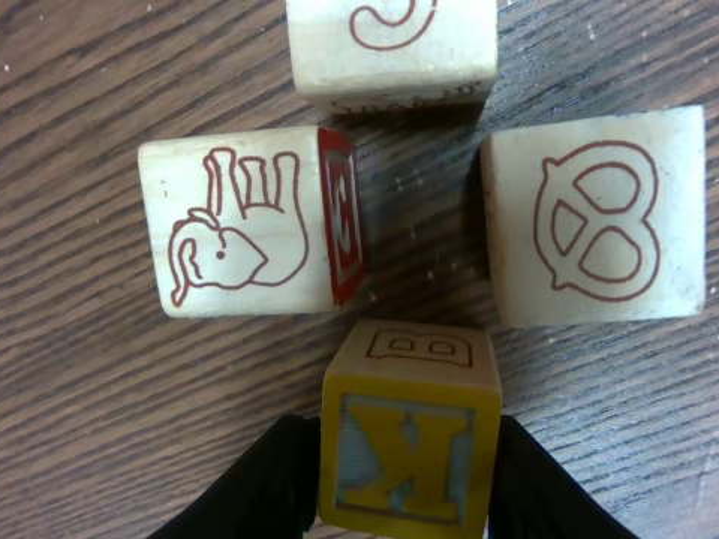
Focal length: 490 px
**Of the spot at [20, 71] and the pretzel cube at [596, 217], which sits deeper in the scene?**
spot at [20, 71]

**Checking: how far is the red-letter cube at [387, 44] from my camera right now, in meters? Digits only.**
0.069

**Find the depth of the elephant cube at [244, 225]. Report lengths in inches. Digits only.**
3.1

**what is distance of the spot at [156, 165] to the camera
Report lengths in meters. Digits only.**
0.080

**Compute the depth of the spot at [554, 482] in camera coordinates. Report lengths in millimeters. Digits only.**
64

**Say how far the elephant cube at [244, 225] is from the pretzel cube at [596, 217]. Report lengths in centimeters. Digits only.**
5.3

